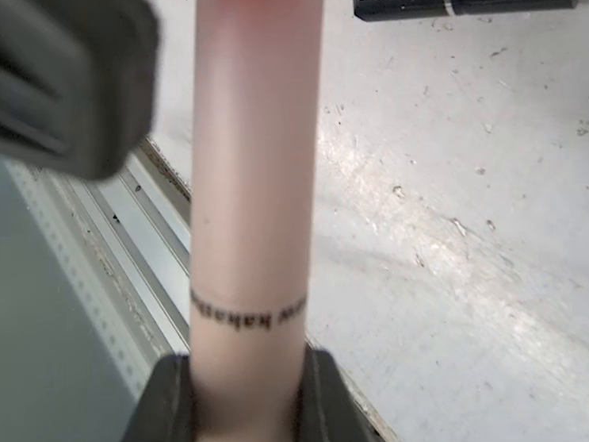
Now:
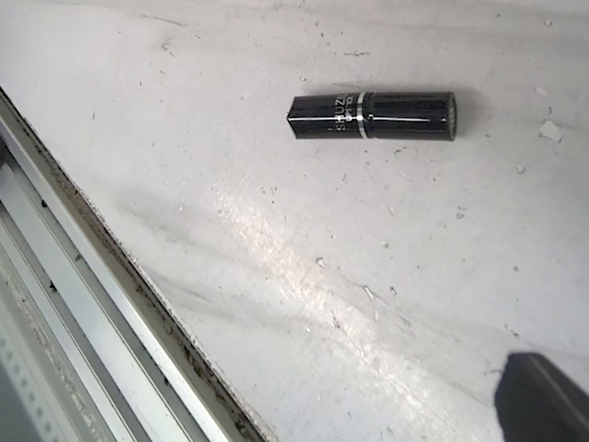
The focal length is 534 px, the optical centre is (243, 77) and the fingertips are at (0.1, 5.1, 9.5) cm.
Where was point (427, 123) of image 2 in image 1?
out of view
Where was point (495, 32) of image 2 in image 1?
out of view
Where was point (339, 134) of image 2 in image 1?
[418, 12]
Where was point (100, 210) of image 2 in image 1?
[155, 140]
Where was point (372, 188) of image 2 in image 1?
[462, 102]
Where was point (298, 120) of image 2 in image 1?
[364, 0]
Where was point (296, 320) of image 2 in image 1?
[371, 257]
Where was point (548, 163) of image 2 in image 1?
out of view
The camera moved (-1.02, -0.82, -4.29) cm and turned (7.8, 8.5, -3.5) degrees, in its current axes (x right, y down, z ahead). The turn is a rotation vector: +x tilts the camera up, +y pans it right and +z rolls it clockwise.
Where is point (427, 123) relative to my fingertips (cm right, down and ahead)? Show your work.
In image 1: out of view, so can't triangulate
Depth ≈ 23.0 cm
Right of the camera = (x − centre x) × depth ÷ focal length = (427 − 243) × 23.0 ÷ 534 = 7.9 cm
Down from the camera = (y − centre y) × depth ÷ focal length = (123 − 77) × 23.0 ÷ 534 = 2.0 cm
From the fingertips = (right, down, depth) − fingertips = (7.9, 2.0, 23.0) − (0.1, 5.1, 9.5) = (7.8, -3.1, 13.5) cm
Between the fingers? no
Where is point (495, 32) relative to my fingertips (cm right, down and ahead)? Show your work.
In image 1: out of view, so can't triangulate
Depth ≈ 23.7 cm
Right of the camera ≈ 11.2 cm
Down from the camera ≈ -1.8 cm
From the fingertips = (right, down, depth) − fingertips = (11.2, -1.8, 23.7) − (0.1, 5.1, 9.5) = (11.1, -6.9, 14.2) cm
Between the fingers? no
